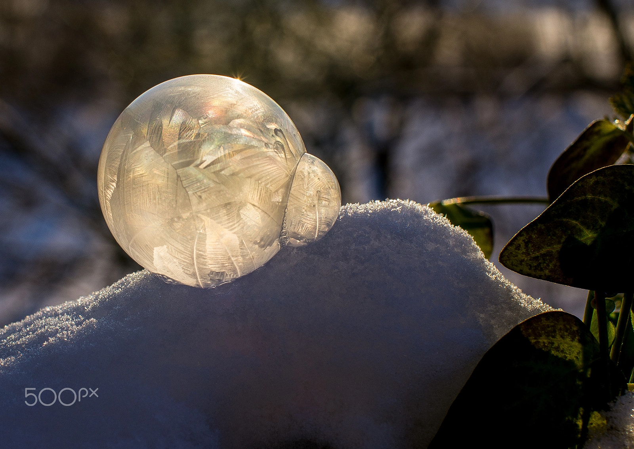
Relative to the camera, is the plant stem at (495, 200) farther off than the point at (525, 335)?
Yep.

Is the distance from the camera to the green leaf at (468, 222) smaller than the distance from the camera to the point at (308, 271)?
Nope.

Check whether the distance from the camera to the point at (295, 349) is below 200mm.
Yep.

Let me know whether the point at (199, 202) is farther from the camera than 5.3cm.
Yep.

